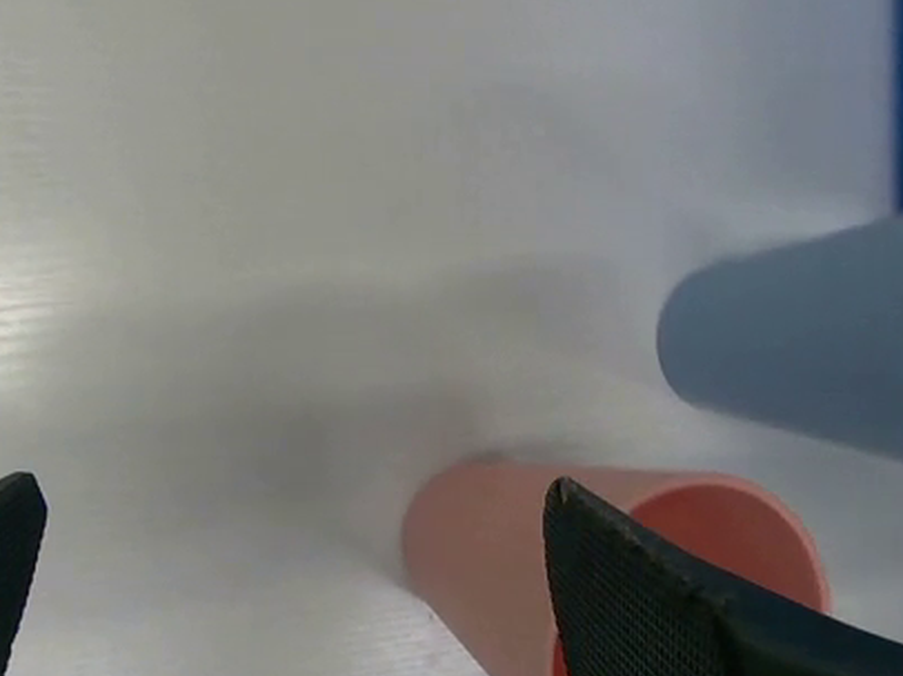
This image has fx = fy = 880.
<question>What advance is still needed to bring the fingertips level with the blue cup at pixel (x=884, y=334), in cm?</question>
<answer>8.6</answer>
